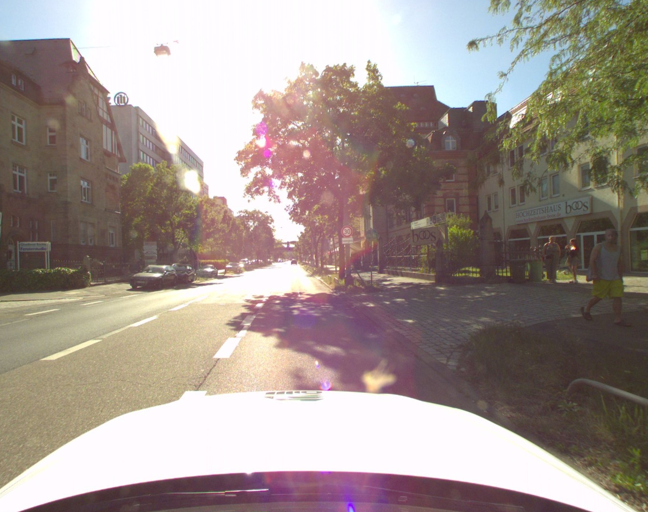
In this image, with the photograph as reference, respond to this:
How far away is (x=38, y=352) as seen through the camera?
5.72 m

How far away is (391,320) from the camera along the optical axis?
8.66 meters

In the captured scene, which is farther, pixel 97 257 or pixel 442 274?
pixel 97 257

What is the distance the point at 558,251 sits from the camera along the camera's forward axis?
1400 cm

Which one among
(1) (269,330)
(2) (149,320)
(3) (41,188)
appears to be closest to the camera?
(1) (269,330)

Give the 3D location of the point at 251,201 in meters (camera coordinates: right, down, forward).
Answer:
(-5.12, -3.69, 23.89)

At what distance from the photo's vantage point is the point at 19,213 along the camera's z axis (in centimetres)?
2235

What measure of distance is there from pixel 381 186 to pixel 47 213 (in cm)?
2502

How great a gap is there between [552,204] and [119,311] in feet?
88.6

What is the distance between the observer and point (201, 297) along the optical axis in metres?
15.4

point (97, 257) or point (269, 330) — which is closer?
point (269, 330)

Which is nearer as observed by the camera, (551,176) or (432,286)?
(432,286)

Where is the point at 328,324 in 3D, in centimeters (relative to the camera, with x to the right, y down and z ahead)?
(6, 160, 843)

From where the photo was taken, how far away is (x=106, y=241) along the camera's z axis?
30.6 metres

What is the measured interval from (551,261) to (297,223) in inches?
1349

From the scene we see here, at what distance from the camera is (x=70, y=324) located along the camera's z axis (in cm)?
899

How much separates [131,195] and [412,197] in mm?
37520

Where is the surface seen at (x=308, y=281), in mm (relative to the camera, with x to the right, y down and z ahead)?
(-1292, 1831, 25758)

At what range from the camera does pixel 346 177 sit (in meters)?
17.2

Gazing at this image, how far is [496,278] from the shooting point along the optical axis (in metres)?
15.0

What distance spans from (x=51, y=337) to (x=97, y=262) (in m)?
25.6

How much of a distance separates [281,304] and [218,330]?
4.43m

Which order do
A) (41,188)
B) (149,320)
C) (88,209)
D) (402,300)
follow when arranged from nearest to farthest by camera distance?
(149,320) < (402,300) < (41,188) < (88,209)
